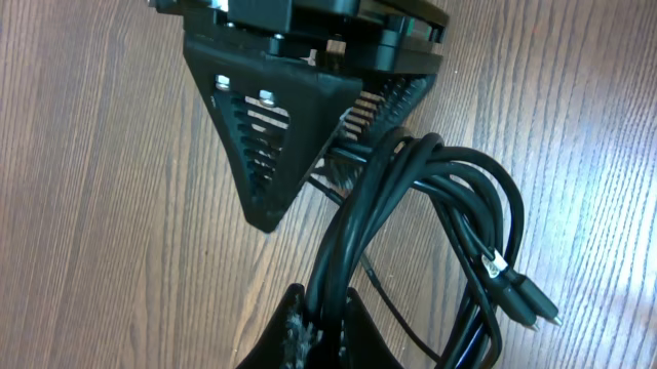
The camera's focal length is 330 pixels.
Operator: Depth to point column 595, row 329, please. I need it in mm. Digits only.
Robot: 285
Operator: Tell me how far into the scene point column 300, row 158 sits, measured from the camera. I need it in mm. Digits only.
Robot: 117
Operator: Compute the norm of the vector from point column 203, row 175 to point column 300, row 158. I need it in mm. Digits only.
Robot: 255
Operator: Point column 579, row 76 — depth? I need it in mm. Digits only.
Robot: 284
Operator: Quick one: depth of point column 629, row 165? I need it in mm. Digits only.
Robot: 278
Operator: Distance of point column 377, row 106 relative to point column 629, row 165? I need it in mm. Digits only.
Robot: 256
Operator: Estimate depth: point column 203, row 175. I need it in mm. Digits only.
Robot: 343
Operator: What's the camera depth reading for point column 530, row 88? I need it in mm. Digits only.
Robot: 290
